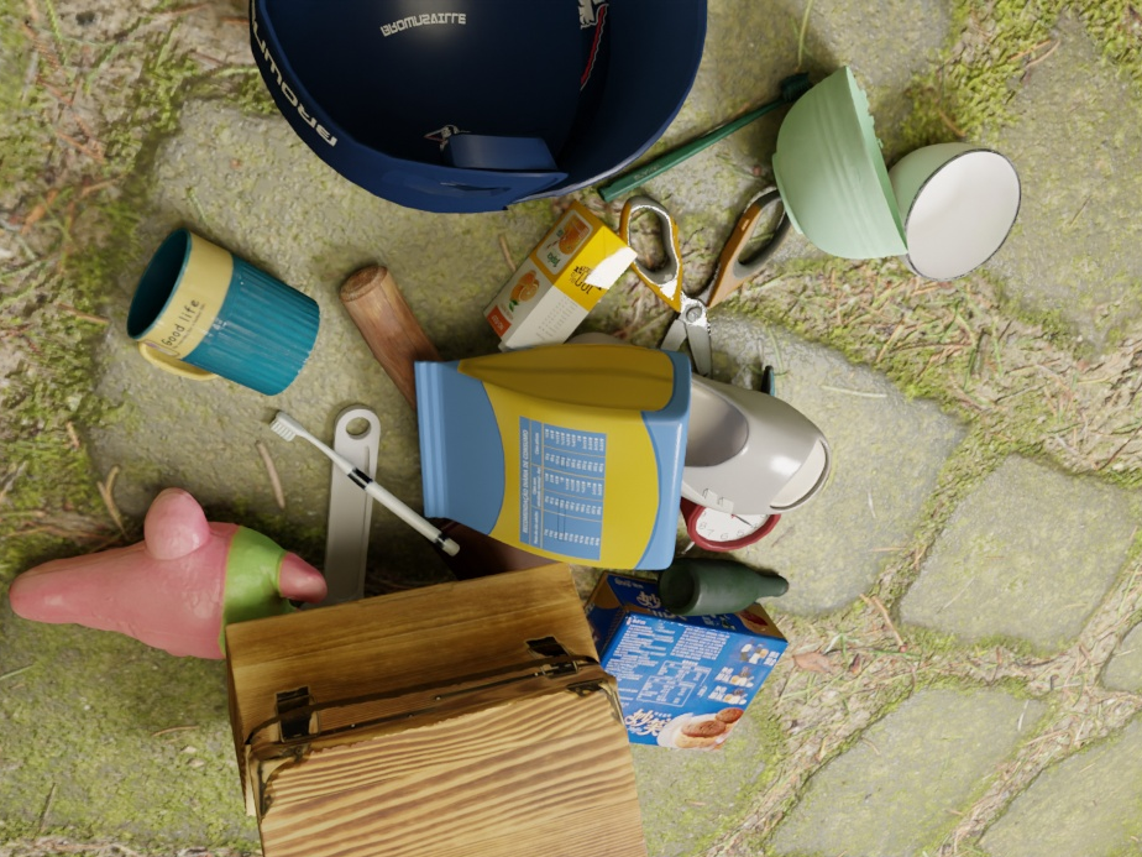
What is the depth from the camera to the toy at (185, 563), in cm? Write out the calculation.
Edge pixels: (9, 599), (324, 583)
Physical span across the line of sight ≈ 24.7 cm
Apparent span = √((324 − 9)² + (599 − 583)²) = 315 px
Focal length ≈ 1130 px
Distance = focal length × physical span ÷ apparent span = 1130 × 24.7 ÷ 315 = 88.6 cm
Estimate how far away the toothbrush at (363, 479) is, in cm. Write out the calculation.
Edge pixels: (272, 417), (457, 554)
Physical span across the line of sight ≈ 18.5 cm
Apparent span = √((457 − 272)² + (554 − 417)²) = 230 px
Distance = focal length × physical span ÷ apparent span = 1130 × 18.5 ÷ 230 = 90.9 cm
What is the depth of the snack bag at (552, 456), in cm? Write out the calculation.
Edge pixels: (419, 449), (687, 449)
Physical span across the line of sight ≈ 20.7 cm
Apparent span = 687 − 419 = 268 px
Distance = focal length × physical span ÷ apparent span = 1130 × 20.7 ÷ 268 = 87.3 cm
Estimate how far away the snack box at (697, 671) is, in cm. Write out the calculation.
Edge pixels: (594, 642), (787, 642)
Physical span across the line of sight ≈ 19.4 cm
Apparent span = 787 − 594 = 193 px
Distance = focal length × physical span ÷ apparent span = 1130 × 19.4 ÷ 193 = 113.6 cm
